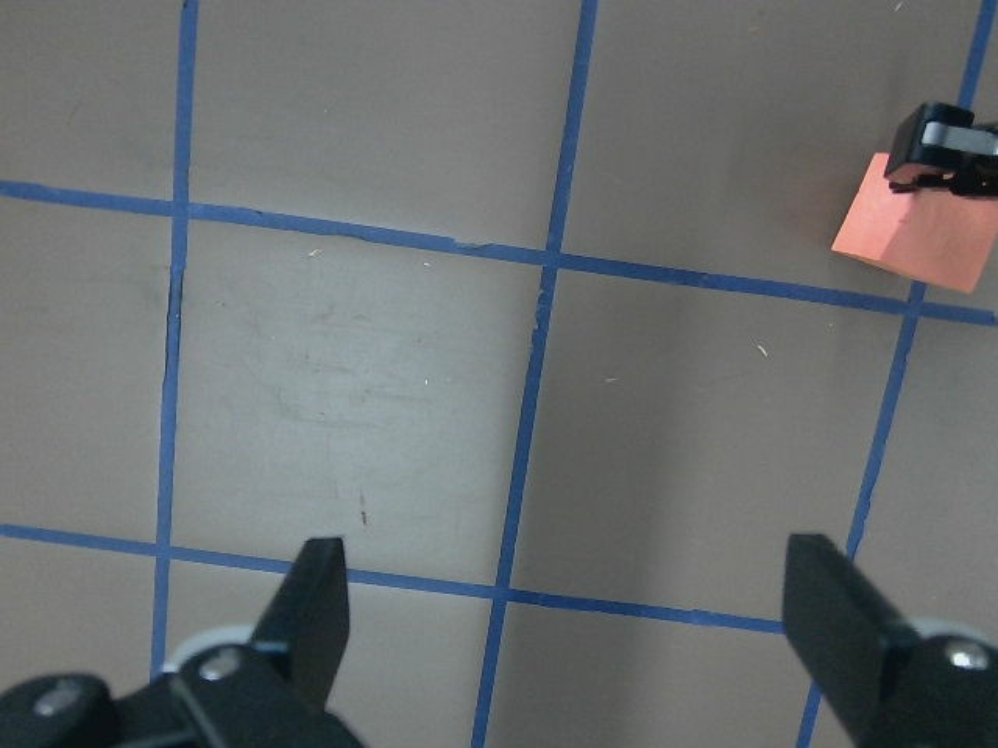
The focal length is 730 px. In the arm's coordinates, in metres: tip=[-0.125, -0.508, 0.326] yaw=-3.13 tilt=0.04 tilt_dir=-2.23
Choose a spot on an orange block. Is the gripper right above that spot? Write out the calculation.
Orange block: at (927, 234)
Where the gripper would land: (529, 342)
Error right in the picture: about 0.221 m
Error up in the picture: about 0.065 m
Picture right, in the arm's axes = (cos(yaw), sin(yaw)) = (cos(-3.13), sin(-3.13)) = (-1.000, -0.012)
Picture up, in the arm's axes = (-sin(yaw), cos(yaw)) = (0.012, -1.000)
Move = error right * picture right + error up * picture up = 0.221 * (-1.000, -0.012) + 0.065 * (0.012, -1.000) = (-0.220, -0.068) m
Goal = tip + move = (-0.125, -0.508) + (-0.220, -0.068) = (-0.345, -0.576) m
Distance to move = sqrt((-0.220)^2 + (-0.068)^2) = 0.230 m
Lined up (within 0.02 m)? 0.230 >= 0.02, so no
